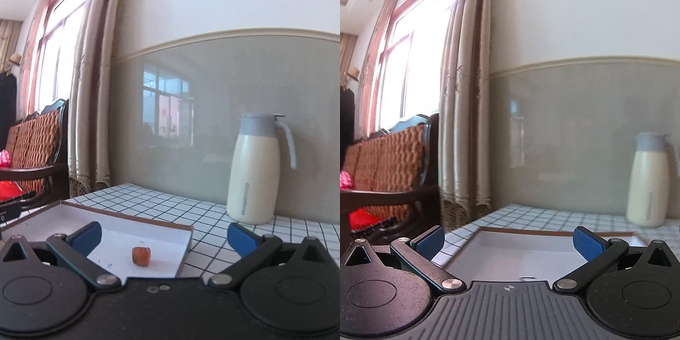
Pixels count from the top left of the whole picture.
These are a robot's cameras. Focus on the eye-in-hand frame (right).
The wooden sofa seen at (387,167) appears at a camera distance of 0.933 m.
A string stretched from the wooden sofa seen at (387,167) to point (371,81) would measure 1.222 m.
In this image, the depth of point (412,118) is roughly 0.964 m.
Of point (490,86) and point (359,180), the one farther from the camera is point (359,180).
